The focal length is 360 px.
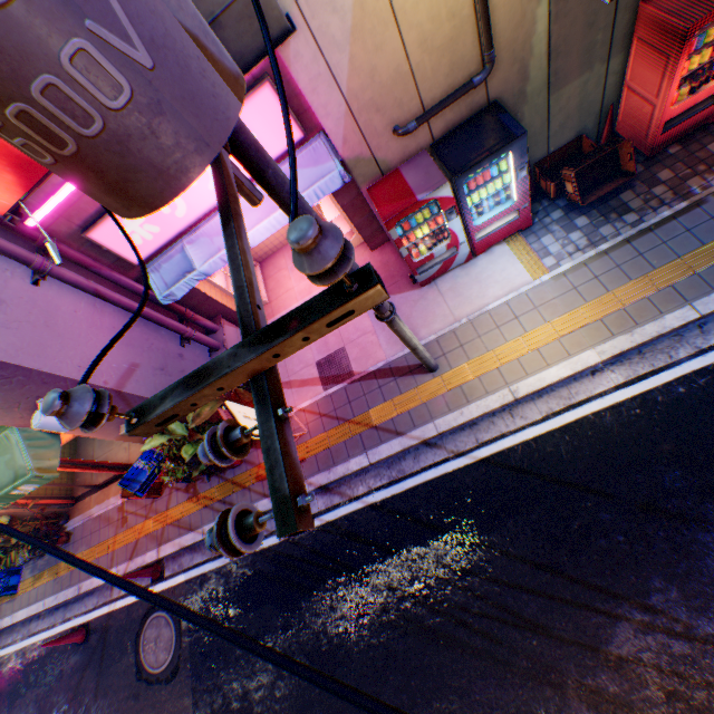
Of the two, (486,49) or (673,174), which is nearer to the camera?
(486,49)

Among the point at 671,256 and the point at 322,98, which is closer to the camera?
the point at 322,98

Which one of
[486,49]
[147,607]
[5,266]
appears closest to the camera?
[486,49]

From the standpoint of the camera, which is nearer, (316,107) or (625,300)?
(316,107)

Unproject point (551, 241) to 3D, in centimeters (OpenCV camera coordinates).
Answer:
(351, -208, 644)

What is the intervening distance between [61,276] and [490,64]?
6726 millimetres

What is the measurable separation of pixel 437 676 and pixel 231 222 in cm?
664

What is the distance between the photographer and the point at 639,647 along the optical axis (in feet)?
14.5

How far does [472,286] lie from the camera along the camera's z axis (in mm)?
6812

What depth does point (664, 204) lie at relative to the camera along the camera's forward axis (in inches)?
229

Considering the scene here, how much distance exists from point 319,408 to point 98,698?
7924mm

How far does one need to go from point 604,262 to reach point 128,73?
684 cm

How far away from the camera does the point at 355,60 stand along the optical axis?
4449mm

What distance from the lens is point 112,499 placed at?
9320 millimetres

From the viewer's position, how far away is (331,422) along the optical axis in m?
7.18

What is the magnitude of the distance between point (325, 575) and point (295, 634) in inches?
44.0

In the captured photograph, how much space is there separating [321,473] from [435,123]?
6.28 m

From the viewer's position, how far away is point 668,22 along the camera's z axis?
4586 mm

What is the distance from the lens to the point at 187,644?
23.6 ft

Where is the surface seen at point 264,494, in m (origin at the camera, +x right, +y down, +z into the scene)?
(-1.88, 2.82, 7.31)

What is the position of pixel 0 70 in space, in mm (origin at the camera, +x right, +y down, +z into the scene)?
(-927, -744, 929)

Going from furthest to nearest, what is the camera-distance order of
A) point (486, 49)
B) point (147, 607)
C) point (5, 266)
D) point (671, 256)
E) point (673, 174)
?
point (147, 607) > point (673, 174) > point (671, 256) > point (5, 266) > point (486, 49)

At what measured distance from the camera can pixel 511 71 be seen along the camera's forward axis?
202 inches
